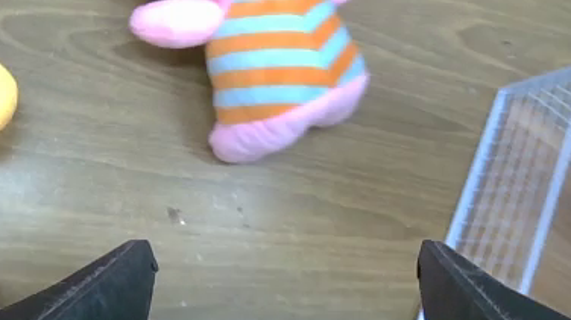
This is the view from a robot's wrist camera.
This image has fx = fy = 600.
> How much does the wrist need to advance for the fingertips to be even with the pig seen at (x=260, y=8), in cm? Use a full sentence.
The forward distance from the fingertips along the gripper's pointing direction to the pig seen at (x=260, y=8) is 17.9 cm.
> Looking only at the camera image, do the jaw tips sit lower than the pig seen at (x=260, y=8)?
Yes.
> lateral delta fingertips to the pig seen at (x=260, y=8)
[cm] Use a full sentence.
For the fingers to line up with the pig seen at (x=260, y=8), the hand should shift 1.7 cm left.
